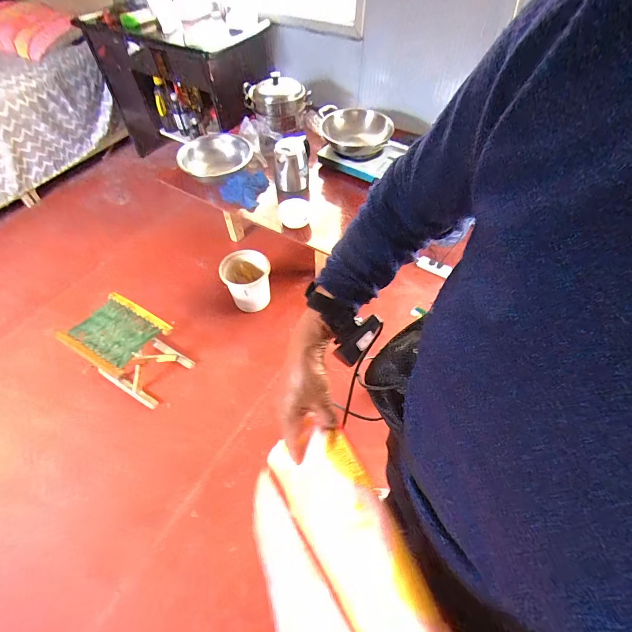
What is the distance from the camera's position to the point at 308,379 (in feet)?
1.288

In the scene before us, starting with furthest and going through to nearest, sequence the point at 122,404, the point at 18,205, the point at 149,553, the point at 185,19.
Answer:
the point at 18,205 > the point at 185,19 > the point at 122,404 > the point at 149,553

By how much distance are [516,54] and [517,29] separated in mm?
14

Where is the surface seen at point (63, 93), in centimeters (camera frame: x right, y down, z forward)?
(-128.5, -113.5, 173.0)

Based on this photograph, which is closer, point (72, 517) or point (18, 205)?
point (72, 517)

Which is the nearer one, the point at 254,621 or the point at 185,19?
the point at 254,621

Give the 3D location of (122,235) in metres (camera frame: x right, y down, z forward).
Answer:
(-1.005, -0.418, 1.765)

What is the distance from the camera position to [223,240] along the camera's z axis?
1.748 m

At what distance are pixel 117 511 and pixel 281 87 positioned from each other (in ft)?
5.577

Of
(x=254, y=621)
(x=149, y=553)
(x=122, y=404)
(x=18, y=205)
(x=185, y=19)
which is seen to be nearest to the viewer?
(x=254, y=621)

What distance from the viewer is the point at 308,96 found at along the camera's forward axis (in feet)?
4.875

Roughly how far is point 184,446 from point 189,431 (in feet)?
0.174

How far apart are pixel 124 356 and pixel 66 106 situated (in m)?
1.552

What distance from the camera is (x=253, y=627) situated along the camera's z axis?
92.3cm

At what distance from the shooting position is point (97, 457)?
3.884 feet

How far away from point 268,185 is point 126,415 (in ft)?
3.455

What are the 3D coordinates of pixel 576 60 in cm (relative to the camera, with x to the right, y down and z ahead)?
(17.3, -16.9, 22.5)

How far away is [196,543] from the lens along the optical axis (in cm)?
103.7

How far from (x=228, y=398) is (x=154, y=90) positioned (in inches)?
58.97

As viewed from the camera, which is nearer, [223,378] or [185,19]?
[223,378]

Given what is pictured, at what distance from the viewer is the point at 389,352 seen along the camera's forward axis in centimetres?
44.4

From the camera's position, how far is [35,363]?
1345mm

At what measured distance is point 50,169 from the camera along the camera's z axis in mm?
1827
